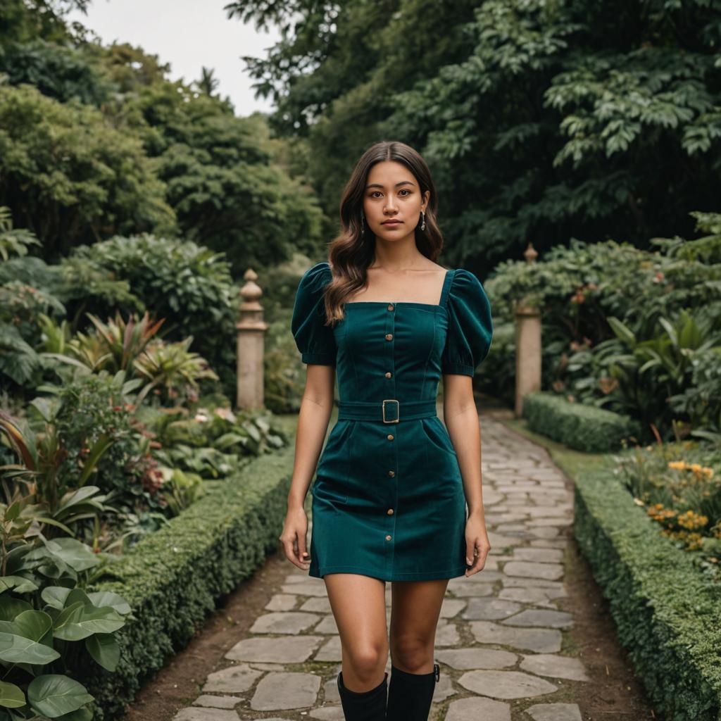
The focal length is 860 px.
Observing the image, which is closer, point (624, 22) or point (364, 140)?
point (624, 22)

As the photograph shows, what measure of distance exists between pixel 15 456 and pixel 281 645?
230 cm

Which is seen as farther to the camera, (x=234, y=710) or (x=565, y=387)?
(x=565, y=387)

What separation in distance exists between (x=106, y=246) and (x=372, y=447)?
883 cm

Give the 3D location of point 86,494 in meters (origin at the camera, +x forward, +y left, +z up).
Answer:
(3.78, 1.21, -0.59)

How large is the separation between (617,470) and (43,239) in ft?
29.0

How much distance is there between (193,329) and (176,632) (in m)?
7.08

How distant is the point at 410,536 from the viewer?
230 centimetres

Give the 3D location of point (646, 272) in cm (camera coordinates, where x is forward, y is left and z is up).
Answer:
(1112, -372, 115)

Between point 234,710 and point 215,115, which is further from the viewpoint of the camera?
point 215,115

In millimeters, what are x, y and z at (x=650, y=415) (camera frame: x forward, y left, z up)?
(9047, -3068, -576)

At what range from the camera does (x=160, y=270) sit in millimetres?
10164

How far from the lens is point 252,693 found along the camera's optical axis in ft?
11.8

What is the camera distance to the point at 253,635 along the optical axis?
4.35 metres

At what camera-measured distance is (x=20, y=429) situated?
4.23 meters

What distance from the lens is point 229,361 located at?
11352mm

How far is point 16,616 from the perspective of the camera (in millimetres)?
2639

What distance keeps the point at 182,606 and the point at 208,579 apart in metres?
0.44

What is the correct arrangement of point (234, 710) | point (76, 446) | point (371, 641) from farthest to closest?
point (76, 446), point (234, 710), point (371, 641)

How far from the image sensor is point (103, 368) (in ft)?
23.9

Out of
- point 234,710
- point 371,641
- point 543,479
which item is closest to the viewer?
point 371,641

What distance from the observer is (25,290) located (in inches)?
305

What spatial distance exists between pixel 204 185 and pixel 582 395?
33.2 feet
